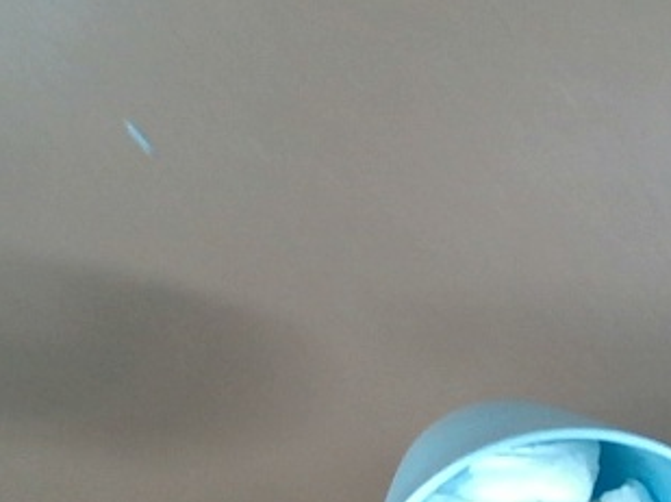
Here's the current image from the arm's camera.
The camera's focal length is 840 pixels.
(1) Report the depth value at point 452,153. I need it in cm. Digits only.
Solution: 36.4
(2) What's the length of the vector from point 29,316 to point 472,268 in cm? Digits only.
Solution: 19.1
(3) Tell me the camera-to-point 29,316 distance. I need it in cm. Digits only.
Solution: 37.0
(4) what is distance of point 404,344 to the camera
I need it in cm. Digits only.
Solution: 37.4
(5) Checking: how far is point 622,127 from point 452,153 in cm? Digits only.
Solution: 7.6
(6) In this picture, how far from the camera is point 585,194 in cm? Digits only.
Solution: 36.7
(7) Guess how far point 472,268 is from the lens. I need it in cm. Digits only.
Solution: 37.0
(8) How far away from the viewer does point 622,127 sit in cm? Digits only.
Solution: 36.4
